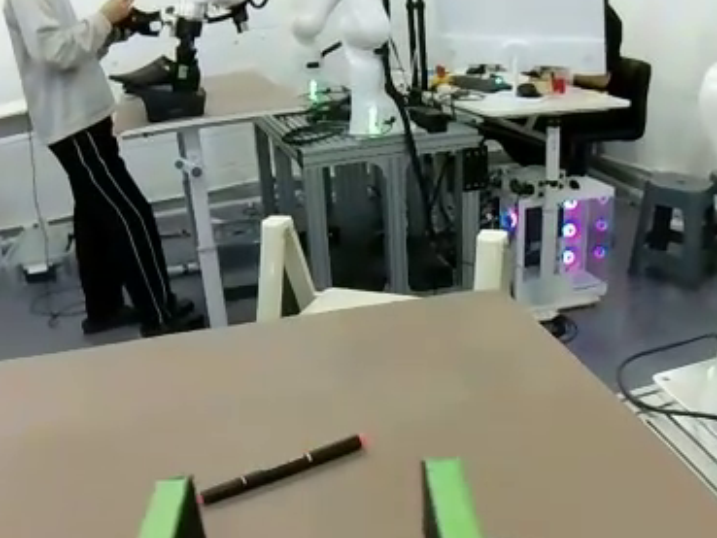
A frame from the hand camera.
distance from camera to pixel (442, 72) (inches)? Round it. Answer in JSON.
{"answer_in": 102}
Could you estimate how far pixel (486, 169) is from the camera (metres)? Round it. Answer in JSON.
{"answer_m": 2.46}
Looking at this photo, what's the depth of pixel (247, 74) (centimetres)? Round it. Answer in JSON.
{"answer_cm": 282}
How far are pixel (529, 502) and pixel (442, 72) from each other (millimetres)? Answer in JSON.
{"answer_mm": 2329}
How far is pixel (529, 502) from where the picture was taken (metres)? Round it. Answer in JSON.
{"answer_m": 0.46}
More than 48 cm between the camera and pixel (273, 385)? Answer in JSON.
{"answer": true}
